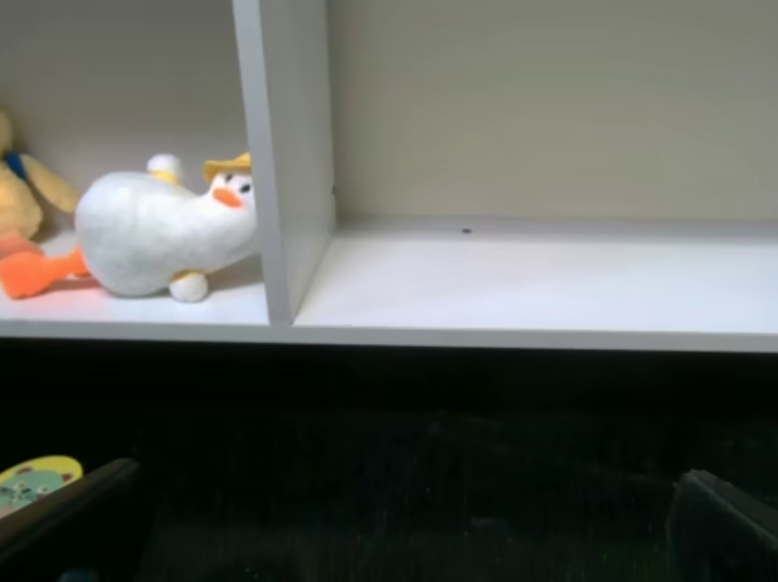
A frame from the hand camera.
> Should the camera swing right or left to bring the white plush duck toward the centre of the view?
left
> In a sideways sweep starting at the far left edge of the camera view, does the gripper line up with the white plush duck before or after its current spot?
before
